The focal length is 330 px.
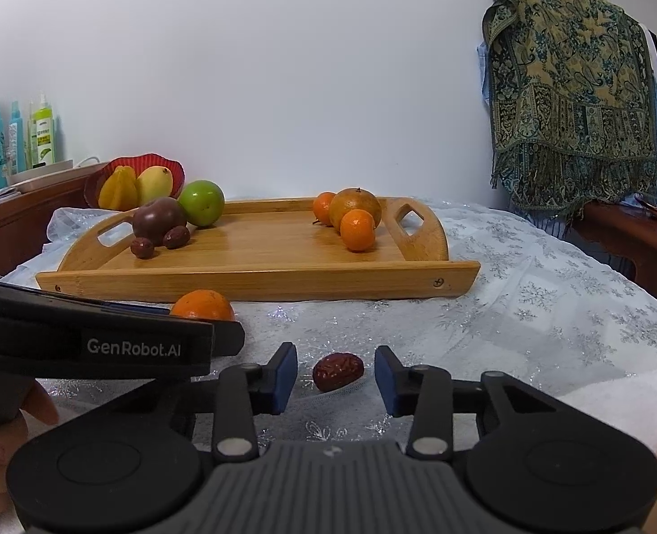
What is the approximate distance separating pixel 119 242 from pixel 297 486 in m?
0.37

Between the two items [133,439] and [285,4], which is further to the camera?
[285,4]

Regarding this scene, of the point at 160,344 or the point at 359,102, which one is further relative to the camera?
the point at 359,102

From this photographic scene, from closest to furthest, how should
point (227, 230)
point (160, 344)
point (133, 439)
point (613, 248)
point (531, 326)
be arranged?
1. point (133, 439)
2. point (160, 344)
3. point (531, 326)
4. point (227, 230)
5. point (613, 248)

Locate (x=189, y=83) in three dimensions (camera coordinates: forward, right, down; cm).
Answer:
(64.8, -32.5, -42.6)

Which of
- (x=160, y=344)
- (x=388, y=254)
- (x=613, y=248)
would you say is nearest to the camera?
(x=160, y=344)

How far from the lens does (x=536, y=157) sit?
557mm

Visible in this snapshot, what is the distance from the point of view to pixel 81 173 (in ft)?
1.83

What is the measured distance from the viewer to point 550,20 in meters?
0.49

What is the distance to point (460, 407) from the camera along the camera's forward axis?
3.34 inches

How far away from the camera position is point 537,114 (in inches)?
21.18

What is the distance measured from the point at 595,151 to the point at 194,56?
96.1 centimetres

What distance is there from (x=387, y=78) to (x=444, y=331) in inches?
25.74

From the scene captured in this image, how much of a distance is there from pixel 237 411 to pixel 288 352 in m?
0.05

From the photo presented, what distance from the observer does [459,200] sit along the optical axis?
758mm

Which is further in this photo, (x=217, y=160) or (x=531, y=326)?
(x=217, y=160)

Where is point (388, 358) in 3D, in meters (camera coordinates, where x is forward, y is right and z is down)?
(0.112, 0.021, 0.032)

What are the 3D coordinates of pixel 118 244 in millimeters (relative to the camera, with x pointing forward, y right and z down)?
(327, -238, -26)

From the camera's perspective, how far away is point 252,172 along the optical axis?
0.73m

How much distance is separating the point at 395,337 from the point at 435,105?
66.7 centimetres

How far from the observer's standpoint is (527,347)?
0.582 feet

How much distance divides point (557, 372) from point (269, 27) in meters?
0.80

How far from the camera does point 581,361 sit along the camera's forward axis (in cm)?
16.1
